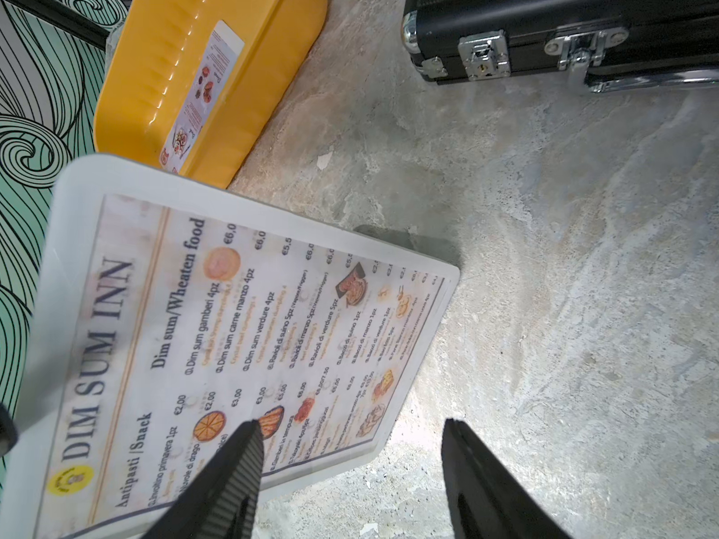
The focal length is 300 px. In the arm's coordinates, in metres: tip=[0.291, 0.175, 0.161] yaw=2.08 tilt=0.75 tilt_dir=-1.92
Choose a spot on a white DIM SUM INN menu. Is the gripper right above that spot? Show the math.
White DIM SUM INN menu: at (234, 323)
Going straight down, the gripper lands at: (458, 353)
Error right in the image ≈ -0.065 m
Error up in the image ≈ 0.029 m
Image right, in the arm's axes = (cos(yaw), sin(yaw)) = (cos(2.08), sin(2.08)) = (-0.487, 0.873)
Image up, in the arm's axes = (-sin(yaw), cos(yaw)) = (-0.873, -0.487)
Move = error right × image right + error up × image up = -0.065 × (-0.487, 0.873) + 0.029 × (-0.873, -0.487) = (0.006, -0.071) m
Target = tip + move = (0.291, 0.175) + (0.006, -0.071) = (0.297, 0.104) m
Distance to move = √(0.006² + (-0.071)²) = 0.071 m
Lined up (within 0.02 m)? 0.071 ≥ 0.02, so no
